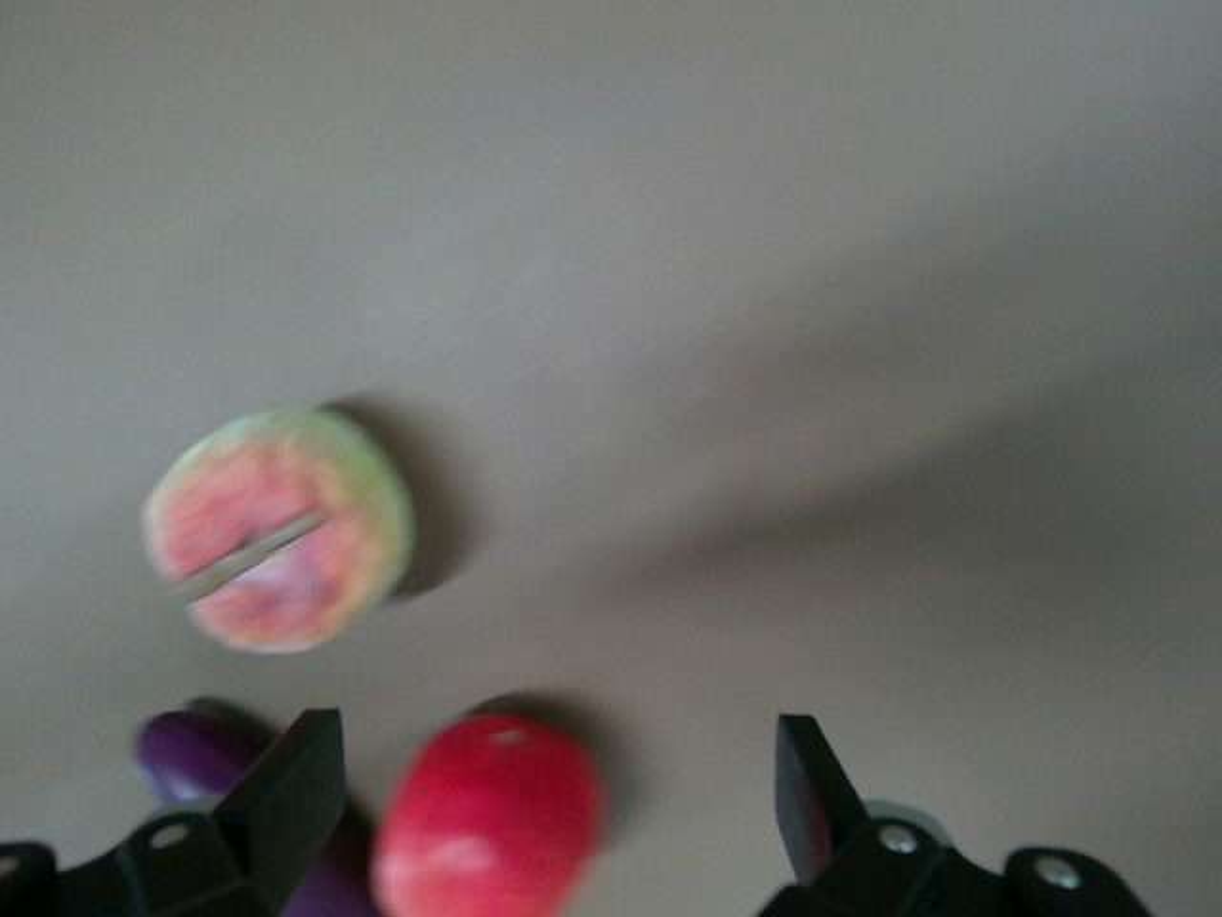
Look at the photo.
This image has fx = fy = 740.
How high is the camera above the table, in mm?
roughly 252 millimetres

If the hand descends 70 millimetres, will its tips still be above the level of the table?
yes

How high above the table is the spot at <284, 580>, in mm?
roughly 58 millimetres

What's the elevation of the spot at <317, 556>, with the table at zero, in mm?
roughly 56 millimetres

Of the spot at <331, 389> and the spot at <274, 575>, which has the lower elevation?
the spot at <331, 389>

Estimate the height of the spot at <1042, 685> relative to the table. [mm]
roughly 0 millimetres

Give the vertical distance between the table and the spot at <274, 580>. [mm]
roughly 59 millimetres

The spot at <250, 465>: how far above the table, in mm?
roughly 59 millimetres

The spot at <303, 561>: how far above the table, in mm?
roughly 57 millimetres

